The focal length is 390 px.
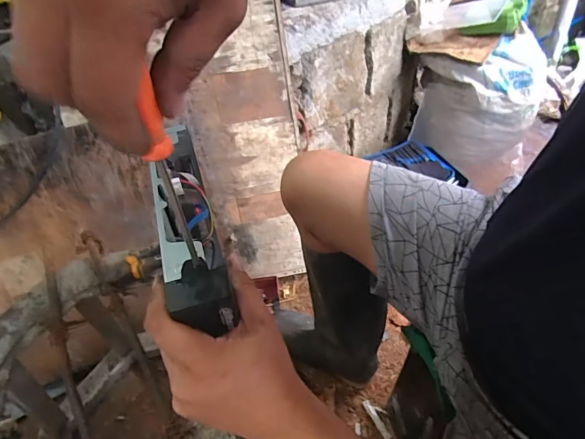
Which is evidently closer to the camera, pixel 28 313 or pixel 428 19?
pixel 28 313

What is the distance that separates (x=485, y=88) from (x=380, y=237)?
2.786 feet

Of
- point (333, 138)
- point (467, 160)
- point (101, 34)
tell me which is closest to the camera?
point (101, 34)

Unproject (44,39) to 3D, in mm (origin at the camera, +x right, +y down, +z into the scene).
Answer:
(-84, -61, 134)

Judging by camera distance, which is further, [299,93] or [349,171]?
[299,93]

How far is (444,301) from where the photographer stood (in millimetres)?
484

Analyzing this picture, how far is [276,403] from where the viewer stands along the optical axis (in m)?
0.266

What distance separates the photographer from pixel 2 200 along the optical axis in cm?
74.8

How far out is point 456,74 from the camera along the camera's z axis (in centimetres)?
114.7

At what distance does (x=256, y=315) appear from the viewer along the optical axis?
0.286 metres

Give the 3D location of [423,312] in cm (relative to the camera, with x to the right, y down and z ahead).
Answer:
(17.0, 12.0, 51.1)

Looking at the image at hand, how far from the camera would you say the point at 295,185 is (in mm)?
586

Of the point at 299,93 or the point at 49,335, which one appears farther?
the point at 299,93

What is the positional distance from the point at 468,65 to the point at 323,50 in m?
0.457

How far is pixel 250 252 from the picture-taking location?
0.955m

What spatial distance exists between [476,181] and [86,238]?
1.201m

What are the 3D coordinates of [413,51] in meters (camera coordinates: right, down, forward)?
(0.371, -0.513, 1.203)

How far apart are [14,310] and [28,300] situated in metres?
0.020

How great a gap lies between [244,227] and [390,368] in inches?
17.71

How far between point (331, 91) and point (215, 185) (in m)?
0.421

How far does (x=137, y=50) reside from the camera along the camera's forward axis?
0.137 meters

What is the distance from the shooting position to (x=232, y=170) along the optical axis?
2.830 ft

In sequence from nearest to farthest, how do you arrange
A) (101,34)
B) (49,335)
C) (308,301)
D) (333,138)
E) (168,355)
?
(101,34), (168,355), (49,335), (308,301), (333,138)
